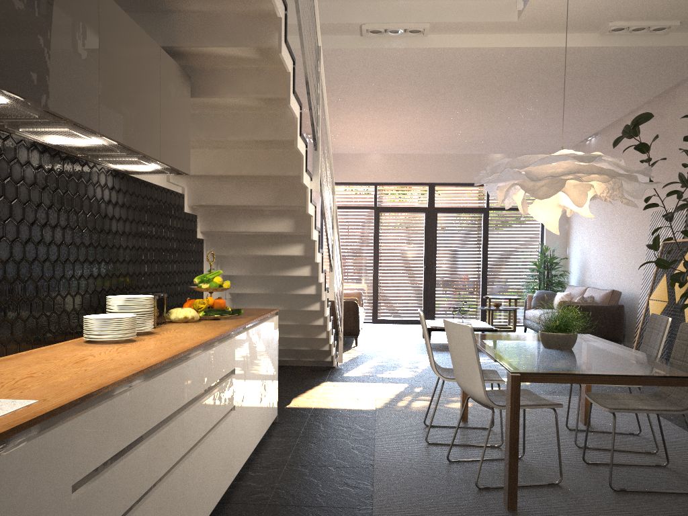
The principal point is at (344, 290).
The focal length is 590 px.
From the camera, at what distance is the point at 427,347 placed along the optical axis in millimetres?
4132

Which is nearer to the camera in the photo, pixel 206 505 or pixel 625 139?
pixel 206 505

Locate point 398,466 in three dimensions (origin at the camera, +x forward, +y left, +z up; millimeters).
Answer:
(3649, -336, -1079)

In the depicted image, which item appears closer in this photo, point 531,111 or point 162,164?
point 162,164

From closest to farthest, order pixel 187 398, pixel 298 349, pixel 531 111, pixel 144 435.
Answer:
1. pixel 144 435
2. pixel 187 398
3. pixel 298 349
4. pixel 531 111

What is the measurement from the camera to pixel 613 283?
31.4ft

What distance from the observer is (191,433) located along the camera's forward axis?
2511 mm

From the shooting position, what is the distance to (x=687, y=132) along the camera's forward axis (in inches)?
288

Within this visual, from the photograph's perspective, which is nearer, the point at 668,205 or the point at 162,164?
the point at 162,164

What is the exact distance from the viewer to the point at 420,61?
20.9 feet

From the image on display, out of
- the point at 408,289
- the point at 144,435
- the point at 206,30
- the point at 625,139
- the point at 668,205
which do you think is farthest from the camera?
the point at 408,289

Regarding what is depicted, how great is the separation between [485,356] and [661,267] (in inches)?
97.7

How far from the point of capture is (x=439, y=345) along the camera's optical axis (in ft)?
30.0

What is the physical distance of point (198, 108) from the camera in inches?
139

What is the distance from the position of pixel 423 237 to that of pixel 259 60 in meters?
9.36

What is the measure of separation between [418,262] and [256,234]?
25.8ft

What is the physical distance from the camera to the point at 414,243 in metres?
12.3

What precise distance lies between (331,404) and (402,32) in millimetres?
3659

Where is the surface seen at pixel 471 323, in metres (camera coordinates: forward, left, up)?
(9.56, -2.06, -0.53)

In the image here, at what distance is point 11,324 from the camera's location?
2229 mm

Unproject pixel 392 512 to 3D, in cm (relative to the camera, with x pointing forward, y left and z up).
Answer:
(298, -24, -111)

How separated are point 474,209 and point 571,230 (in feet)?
6.29

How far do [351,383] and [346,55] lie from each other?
3430 mm
